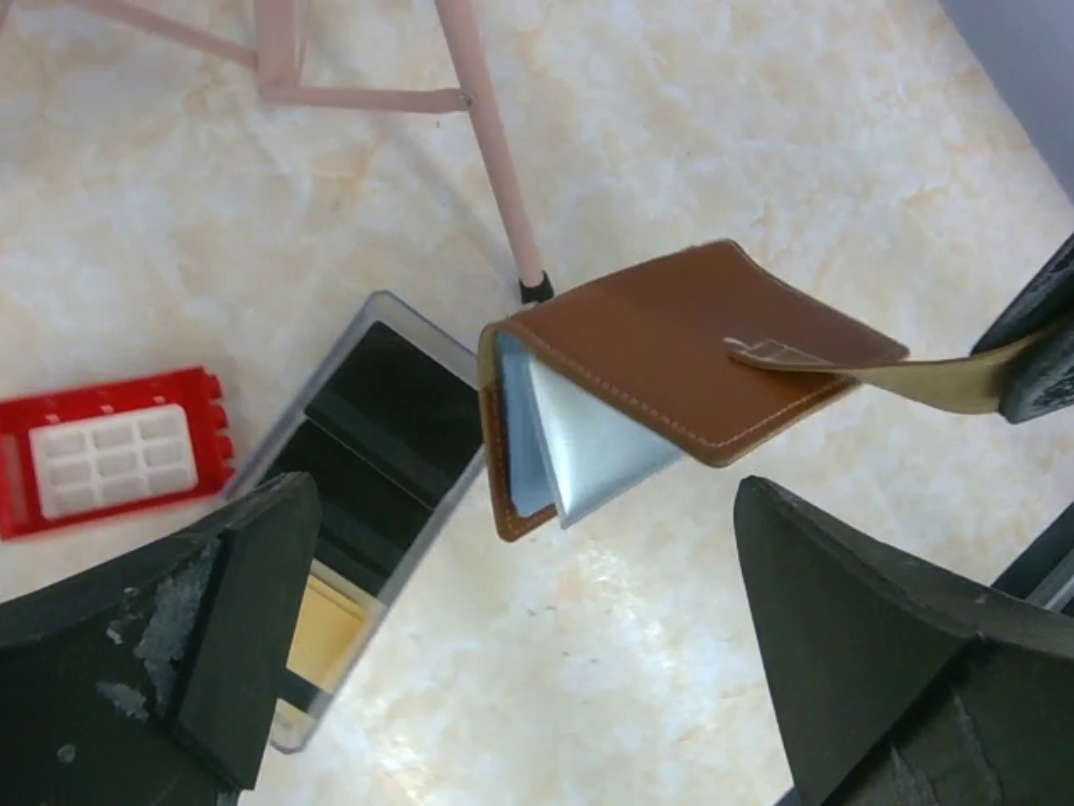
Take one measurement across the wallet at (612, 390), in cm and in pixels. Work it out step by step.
Actual span ≈ 10.9 cm
Edge pixels: (484, 439), (831, 308)
Span in the image = sqrt((831 - 484)^2 + (439 - 308)^2) = 371 px
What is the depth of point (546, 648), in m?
0.407
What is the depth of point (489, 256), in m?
0.448
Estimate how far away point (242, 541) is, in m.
0.112
